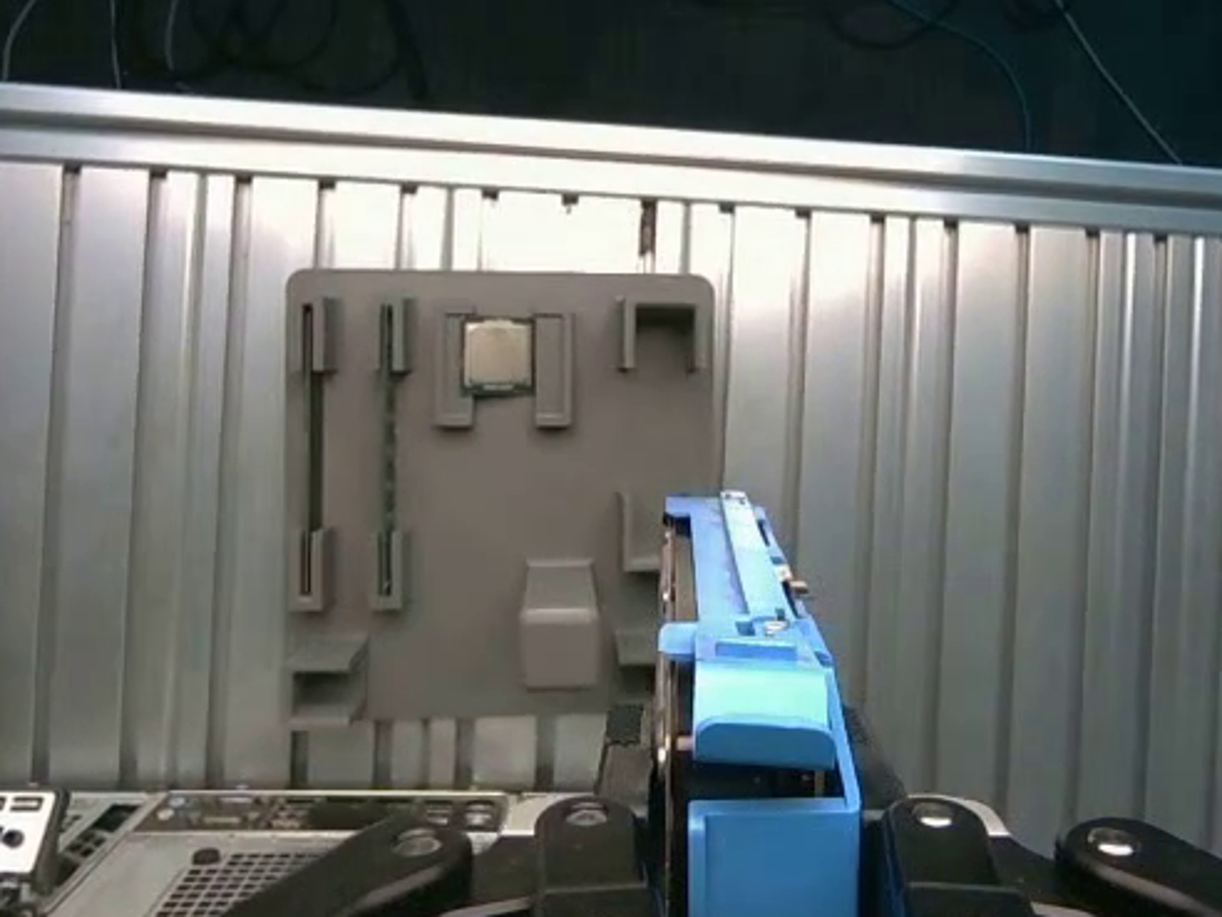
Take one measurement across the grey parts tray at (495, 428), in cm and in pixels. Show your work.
Actual span ≈ 21.6 cm
Edges: (501, 274), (501, 714)
Apparent span = 714 − 274 = 440 px
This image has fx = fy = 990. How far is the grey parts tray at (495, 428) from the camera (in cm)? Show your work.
Depth = focal length × actual span / apparent span = 990 × 21.6 / 440 = 48.6 cm
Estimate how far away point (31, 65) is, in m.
1.258
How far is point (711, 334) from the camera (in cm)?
48.8
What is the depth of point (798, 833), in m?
0.105
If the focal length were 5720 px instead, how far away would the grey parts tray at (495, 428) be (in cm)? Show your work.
Depth = focal length × actual span / apparent span = 5720 × 21.6 / 440 = 280.8 cm
